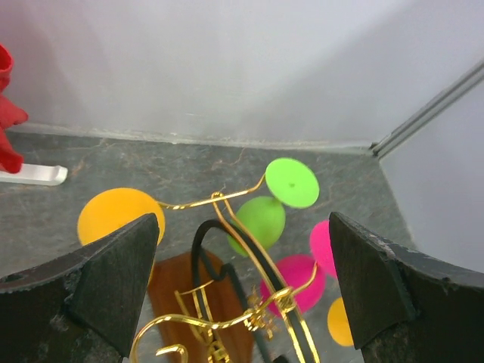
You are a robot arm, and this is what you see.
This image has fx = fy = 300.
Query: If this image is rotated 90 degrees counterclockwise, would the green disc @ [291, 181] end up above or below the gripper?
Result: above
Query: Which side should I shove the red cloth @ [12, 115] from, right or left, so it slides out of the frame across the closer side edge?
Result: right
